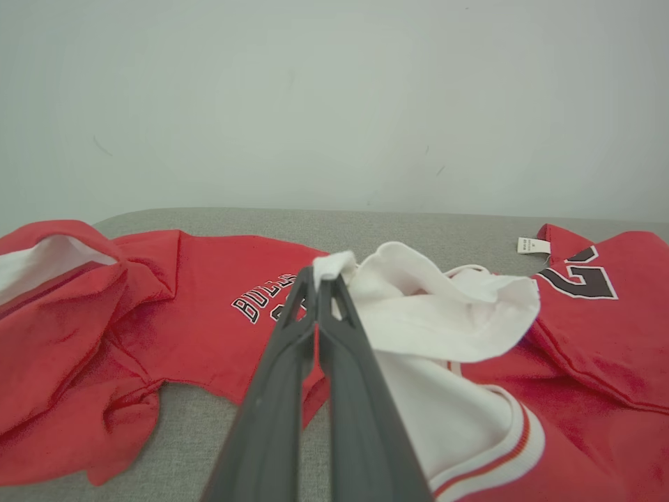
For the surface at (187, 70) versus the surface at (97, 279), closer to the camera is the surface at (97, 279).
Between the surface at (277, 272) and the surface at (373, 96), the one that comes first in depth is the surface at (277, 272).
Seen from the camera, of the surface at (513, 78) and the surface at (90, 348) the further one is the surface at (513, 78).
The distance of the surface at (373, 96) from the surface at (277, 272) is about 355 mm.
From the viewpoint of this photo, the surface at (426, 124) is 544 mm away.
